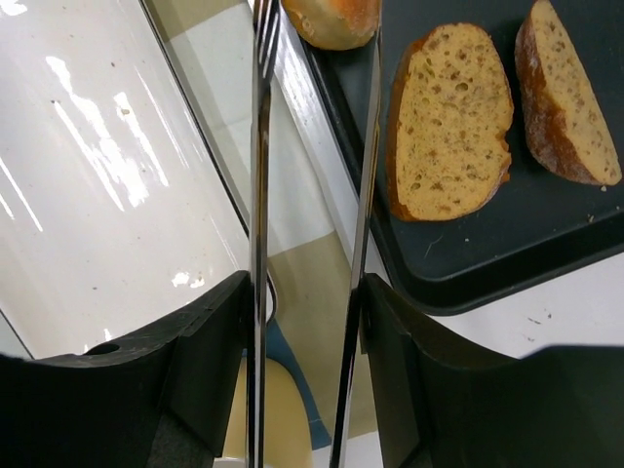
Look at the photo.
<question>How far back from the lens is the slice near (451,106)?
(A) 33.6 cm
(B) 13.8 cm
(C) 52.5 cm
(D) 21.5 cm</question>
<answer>D</answer>
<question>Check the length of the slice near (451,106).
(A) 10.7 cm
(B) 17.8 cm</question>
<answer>A</answer>
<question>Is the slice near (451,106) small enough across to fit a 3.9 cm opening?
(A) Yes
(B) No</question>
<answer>B</answer>
